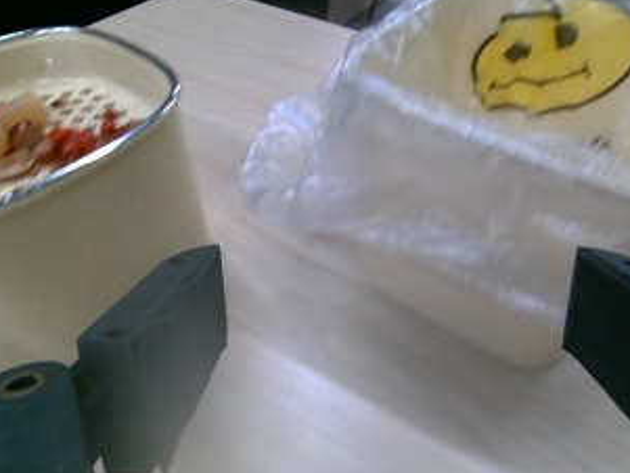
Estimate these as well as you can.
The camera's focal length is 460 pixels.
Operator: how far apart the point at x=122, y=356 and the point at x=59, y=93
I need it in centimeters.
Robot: 26.5 cm
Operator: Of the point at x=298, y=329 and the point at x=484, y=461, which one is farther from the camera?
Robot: the point at x=298, y=329
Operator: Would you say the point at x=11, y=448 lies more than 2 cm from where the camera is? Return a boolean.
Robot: true
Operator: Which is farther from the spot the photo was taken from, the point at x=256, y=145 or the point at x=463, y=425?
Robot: the point at x=256, y=145
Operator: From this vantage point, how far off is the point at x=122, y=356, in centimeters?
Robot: 6.5 cm
